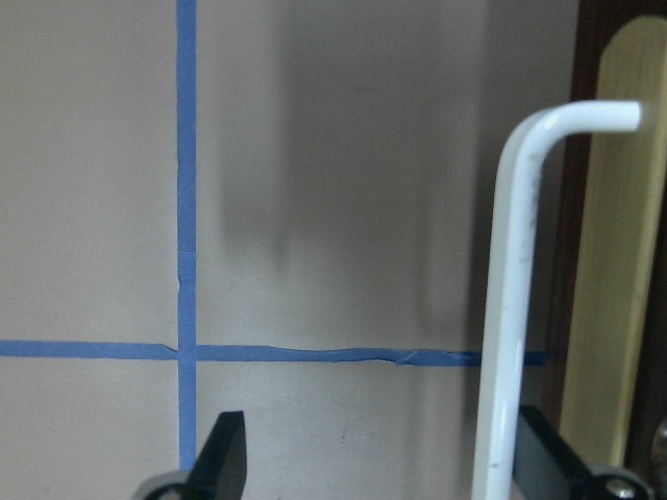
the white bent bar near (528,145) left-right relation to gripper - right
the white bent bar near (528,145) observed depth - 14 centimetres
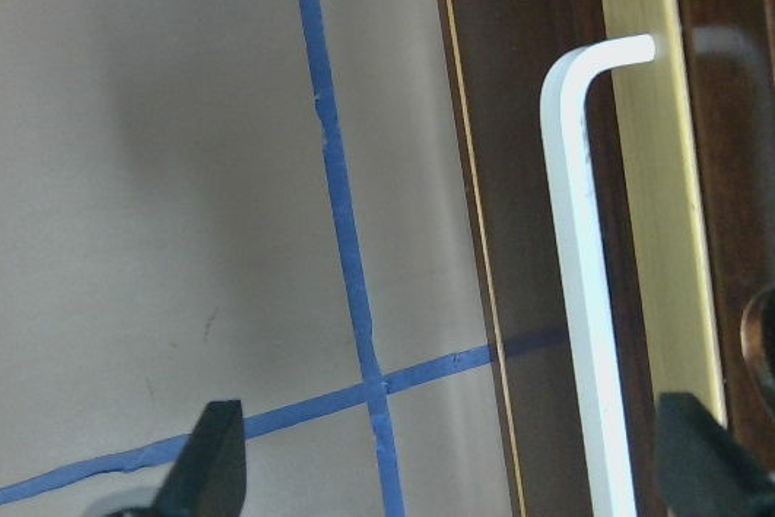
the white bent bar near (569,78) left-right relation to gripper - right
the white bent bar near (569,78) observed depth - 18 centimetres
